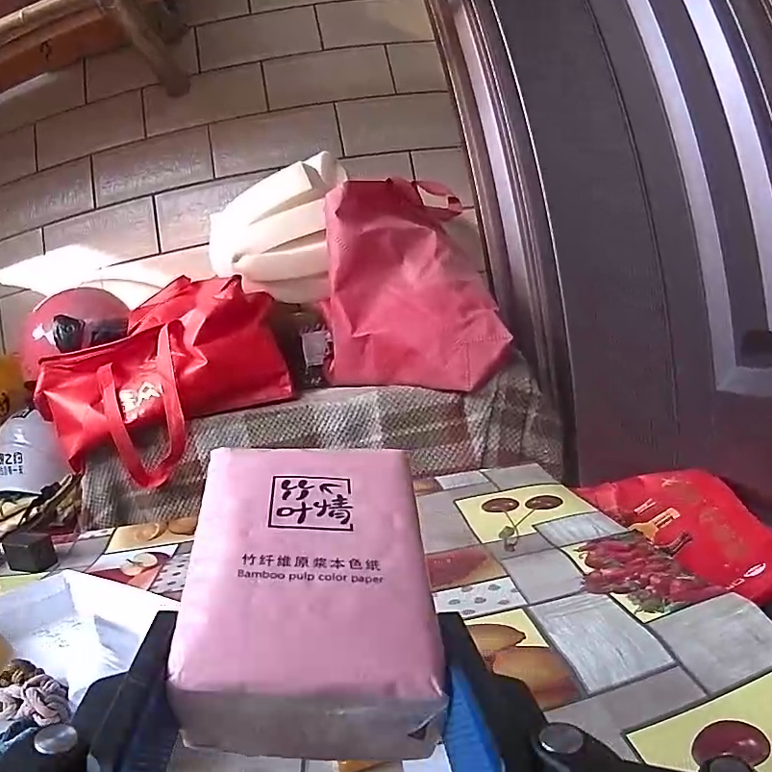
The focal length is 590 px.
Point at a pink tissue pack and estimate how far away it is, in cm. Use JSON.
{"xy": [307, 646], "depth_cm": 9.8}
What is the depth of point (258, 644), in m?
0.098
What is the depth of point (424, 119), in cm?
107.8
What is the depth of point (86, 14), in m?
0.725
